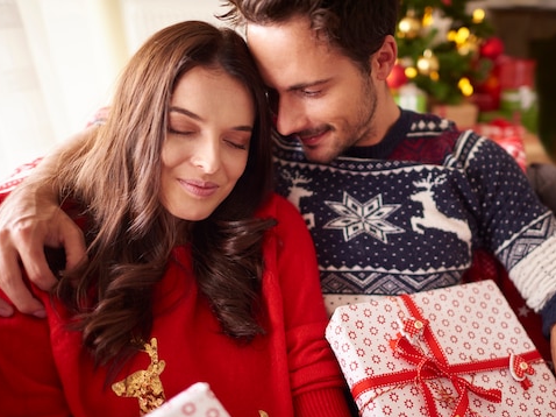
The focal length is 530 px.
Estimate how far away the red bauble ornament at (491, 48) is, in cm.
283.0
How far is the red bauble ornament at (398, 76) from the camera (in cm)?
242.0
